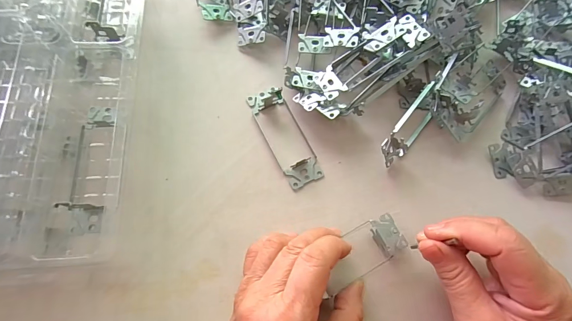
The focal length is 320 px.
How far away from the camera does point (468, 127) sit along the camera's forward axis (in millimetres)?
312

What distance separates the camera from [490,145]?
31.4cm

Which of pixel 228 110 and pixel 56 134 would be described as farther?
pixel 228 110

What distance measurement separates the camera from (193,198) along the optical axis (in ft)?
0.939

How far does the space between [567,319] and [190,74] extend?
349 mm

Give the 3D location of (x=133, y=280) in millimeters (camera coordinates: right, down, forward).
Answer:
(-126, 99, 265)

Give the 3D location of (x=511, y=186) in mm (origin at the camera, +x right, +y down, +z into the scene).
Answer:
(216, 25, 308)

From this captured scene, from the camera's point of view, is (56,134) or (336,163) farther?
(336,163)

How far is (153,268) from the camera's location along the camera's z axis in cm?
26.7

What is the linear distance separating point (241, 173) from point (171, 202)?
67mm

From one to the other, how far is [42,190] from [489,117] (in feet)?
1.316

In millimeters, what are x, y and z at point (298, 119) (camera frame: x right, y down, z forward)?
(13, -40, 315)

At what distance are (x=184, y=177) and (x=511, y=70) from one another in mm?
358

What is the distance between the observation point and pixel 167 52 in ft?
1.074

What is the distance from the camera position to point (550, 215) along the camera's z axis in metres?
0.302

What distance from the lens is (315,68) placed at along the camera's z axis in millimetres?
336

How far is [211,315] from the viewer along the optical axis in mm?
260

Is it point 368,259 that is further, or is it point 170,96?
point 170,96

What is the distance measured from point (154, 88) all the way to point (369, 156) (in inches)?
8.58

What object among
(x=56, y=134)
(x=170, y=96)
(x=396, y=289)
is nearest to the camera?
(x=56, y=134)

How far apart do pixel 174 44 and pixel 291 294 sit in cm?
26.9

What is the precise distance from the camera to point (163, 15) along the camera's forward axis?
33.8 centimetres

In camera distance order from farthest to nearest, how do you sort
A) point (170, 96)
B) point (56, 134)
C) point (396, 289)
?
point (170, 96) → point (396, 289) → point (56, 134)
